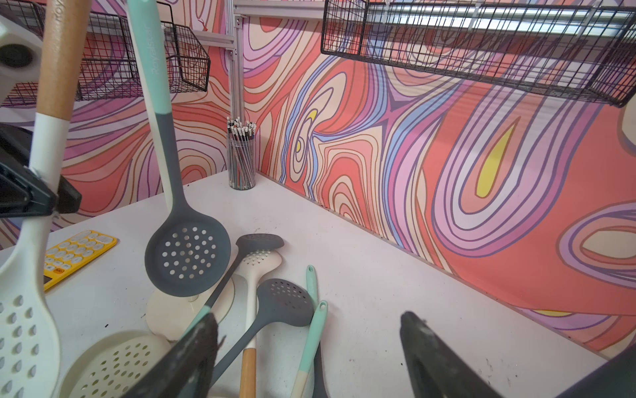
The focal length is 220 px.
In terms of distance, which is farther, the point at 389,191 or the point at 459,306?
the point at 389,191

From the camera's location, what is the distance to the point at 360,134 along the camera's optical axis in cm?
58.7

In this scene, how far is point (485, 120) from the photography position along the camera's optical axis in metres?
0.427

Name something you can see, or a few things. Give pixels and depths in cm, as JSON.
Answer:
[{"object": "mint handle", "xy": [151, 60], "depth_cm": 18.1}, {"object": "yellow calculator", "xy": [76, 253], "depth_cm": 43.2}]

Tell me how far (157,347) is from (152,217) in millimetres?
372

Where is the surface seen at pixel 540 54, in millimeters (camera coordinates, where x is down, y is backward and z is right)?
(-215, -356, 375)

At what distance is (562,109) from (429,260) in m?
0.370

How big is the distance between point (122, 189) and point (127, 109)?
0.665ft

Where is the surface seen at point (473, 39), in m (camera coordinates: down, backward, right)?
(-0.267, -0.399, 0.300)

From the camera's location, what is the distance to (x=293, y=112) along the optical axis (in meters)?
0.688

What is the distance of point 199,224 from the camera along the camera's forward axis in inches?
12.19

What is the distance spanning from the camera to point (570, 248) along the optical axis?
40.7 centimetres

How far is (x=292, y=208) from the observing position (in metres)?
0.663

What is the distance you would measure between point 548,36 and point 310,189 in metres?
0.577

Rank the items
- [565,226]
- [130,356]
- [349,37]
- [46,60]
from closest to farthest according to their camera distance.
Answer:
[46,60]
[130,356]
[565,226]
[349,37]

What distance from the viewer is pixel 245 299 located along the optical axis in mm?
412

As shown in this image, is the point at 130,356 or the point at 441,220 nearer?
the point at 130,356

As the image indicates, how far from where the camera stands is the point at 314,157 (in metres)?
0.695
